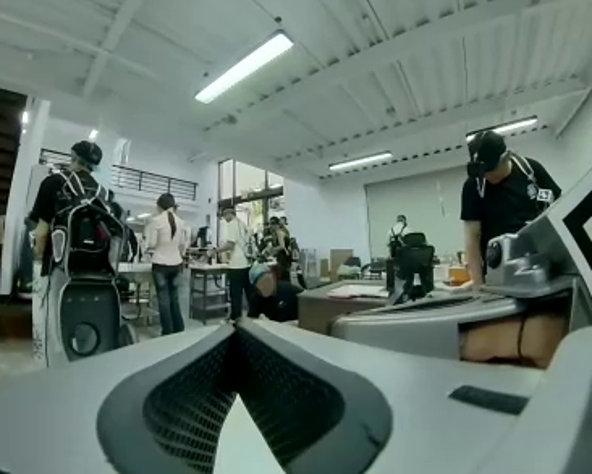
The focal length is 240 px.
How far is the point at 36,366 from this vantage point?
3.799 feet

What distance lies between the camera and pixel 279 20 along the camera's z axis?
5.081 feet

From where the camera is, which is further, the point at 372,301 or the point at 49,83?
the point at 49,83

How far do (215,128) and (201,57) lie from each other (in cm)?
143.6

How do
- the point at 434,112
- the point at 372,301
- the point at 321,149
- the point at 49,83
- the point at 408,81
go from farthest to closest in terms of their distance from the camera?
1. the point at 321,149
2. the point at 434,112
3. the point at 408,81
4. the point at 49,83
5. the point at 372,301

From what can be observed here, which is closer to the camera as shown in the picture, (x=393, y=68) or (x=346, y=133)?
(x=393, y=68)

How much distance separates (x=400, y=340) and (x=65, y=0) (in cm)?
261.8

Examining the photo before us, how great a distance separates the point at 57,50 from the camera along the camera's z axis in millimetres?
1202

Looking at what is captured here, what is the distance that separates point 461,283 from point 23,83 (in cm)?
682.5

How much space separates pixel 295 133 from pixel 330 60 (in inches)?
64.89

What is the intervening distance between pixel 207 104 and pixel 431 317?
328.6cm

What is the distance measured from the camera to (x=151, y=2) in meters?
1.118

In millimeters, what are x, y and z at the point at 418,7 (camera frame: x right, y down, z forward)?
(1143, -1819, 1471)

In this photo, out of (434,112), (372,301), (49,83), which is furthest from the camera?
(434,112)

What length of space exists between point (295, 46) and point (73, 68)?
238.3 centimetres

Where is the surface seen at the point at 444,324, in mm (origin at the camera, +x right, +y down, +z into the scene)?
(82, 49, 129)

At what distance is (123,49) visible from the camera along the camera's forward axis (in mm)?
1498

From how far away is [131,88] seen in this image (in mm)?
2070

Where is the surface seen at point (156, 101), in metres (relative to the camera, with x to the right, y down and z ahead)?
(-1.709, -1.694, 2.410)

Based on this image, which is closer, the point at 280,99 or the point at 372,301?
the point at 372,301

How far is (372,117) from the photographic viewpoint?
10.986 ft

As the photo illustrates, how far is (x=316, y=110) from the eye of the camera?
3.109 m

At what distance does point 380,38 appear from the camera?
1830 millimetres
